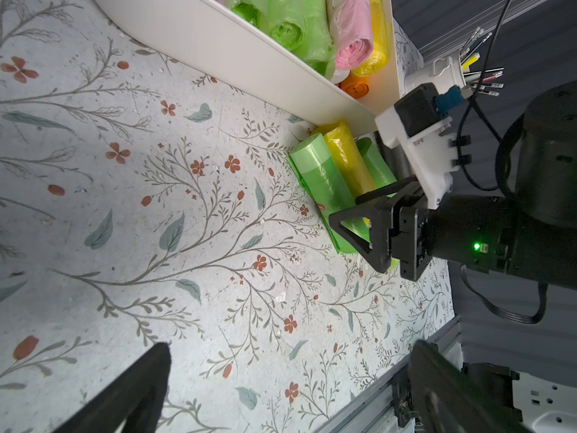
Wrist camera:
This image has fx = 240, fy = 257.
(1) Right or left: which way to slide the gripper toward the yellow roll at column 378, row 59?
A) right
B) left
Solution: A) right
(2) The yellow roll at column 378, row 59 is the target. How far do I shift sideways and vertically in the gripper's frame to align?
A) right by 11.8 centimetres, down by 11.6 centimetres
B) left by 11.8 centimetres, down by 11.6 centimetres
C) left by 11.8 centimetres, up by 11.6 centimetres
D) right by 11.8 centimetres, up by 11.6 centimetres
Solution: D) right by 11.8 centimetres, up by 11.6 centimetres
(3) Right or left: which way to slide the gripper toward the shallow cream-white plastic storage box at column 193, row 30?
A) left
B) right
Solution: A) left
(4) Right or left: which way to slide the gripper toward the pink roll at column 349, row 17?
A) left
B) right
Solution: B) right
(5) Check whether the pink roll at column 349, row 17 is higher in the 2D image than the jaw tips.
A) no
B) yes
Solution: B) yes
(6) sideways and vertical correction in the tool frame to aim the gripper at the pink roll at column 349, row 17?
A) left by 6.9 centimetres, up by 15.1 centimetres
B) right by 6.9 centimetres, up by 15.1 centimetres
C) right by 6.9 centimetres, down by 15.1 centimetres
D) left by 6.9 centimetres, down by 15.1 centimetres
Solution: B) right by 6.9 centimetres, up by 15.1 centimetres
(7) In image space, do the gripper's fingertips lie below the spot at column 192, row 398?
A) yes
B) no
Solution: B) no
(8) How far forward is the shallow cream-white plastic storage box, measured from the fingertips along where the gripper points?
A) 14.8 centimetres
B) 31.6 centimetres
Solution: A) 14.8 centimetres
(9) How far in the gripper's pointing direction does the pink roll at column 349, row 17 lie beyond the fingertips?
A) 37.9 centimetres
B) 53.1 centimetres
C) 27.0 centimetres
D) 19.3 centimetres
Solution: C) 27.0 centimetres
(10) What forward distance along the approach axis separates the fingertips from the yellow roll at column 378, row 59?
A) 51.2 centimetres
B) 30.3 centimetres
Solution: B) 30.3 centimetres
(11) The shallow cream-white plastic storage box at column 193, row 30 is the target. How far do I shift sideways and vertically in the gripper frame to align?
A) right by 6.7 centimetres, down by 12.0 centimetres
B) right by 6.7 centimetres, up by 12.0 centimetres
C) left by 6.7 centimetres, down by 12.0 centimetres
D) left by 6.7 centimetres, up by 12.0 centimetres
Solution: D) left by 6.7 centimetres, up by 12.0 centimetres
